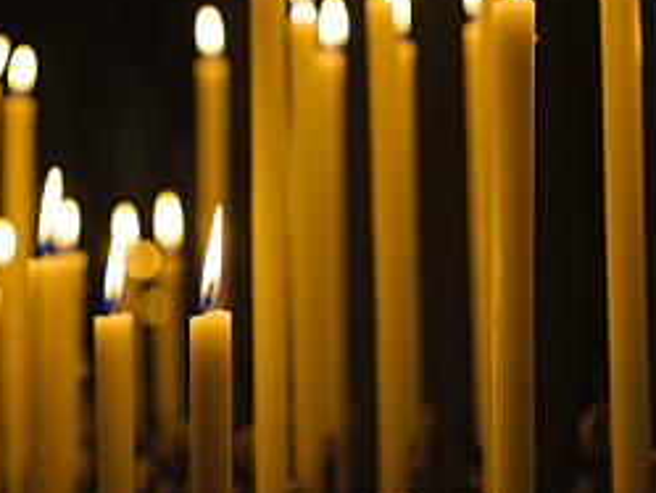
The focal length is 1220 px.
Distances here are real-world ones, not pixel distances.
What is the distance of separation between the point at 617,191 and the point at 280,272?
182mm

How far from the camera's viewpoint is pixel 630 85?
58 centimetres

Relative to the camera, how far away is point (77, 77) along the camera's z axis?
15.5 feet

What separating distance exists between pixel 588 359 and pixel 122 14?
4277 mm

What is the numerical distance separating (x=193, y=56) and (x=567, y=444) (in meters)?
0.94

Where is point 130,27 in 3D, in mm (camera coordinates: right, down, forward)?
(-662, -734, 4062)

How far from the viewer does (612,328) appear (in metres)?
0.59

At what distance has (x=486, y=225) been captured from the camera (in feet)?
2.58

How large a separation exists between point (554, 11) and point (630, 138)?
0.68m

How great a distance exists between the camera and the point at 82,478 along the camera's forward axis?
2.84 ft

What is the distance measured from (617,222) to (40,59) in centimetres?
508

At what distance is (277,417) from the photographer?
632 mm

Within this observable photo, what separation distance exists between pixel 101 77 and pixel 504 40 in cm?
392

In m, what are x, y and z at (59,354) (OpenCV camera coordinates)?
(-0.14, 0.06, 0.64)

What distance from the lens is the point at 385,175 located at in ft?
2.36

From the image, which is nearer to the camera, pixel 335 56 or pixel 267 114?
pixel 267 114

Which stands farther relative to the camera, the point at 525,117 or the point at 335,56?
the point at 335,56

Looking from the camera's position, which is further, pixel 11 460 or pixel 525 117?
pixel 11 460

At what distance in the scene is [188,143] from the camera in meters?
1.97

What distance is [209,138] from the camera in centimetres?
85

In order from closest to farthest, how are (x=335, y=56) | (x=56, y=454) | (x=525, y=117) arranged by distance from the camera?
(x=525, y=117), (x=56, y=454), (x=335, y=56)

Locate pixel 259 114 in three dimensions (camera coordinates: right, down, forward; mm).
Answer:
(-38, -72, 671)

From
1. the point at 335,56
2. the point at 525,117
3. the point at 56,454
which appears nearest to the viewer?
the point at 525,117
